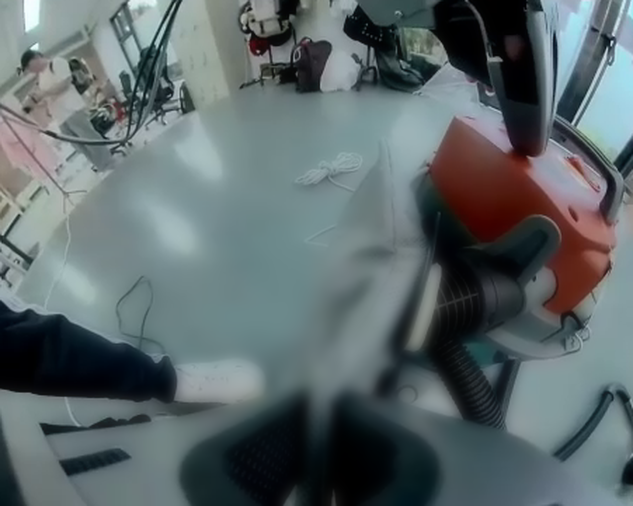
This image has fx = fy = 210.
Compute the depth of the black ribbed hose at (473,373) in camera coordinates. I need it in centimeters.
14.6 centimeters
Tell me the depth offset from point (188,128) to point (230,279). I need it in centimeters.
-80.9 centimeters
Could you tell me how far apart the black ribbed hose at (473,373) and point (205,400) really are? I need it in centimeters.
44.6 centimeters
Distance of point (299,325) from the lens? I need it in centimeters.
46.7 centimeters
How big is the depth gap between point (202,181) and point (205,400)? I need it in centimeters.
52.5 centimeters
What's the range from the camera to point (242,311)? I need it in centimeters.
49.5 centimeters
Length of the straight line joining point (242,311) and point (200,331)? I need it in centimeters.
12.2 centimeters
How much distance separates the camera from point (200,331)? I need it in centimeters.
47.1 centimeters
